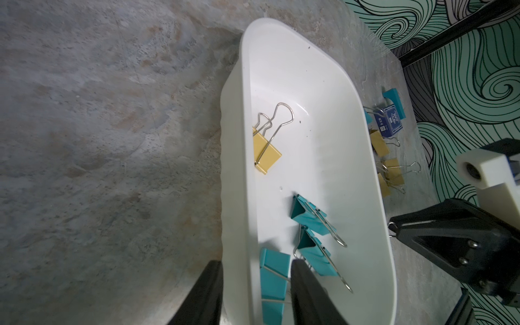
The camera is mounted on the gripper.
In the gripper's forward direction, the gap from the tips to the yellow clip at (x=271, y=156) measures 107 mm.
The alignment correction needed for the yellow clip at (x=271, y=156) in the end effector's frame is 15 mm to the right and 12 mm up.
To be in line with the teal binder clip at (x=306, y=213), the fingertips should slide 51 mm to the right.
In the pointing direction, the distance still to close between the jaws and the teal binder clip at (x=306, y=213) is 83 mm.
